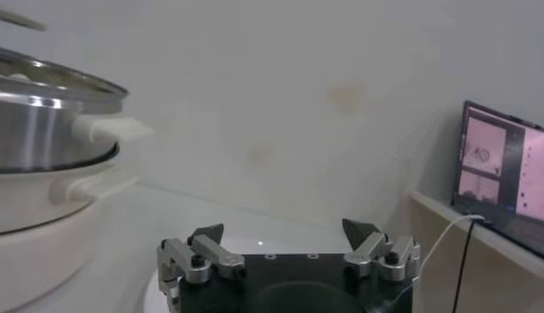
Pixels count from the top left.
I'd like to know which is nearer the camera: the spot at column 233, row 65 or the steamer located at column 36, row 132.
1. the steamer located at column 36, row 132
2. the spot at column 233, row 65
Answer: 1.
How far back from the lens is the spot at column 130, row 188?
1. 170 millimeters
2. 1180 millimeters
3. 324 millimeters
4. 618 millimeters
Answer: 4.
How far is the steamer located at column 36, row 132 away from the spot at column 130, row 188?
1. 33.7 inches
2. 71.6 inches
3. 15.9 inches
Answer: 3.
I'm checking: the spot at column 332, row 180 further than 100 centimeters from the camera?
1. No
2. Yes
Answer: 1.
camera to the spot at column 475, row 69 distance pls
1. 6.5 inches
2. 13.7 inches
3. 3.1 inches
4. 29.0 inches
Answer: 4.
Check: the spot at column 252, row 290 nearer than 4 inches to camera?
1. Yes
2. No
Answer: 2.
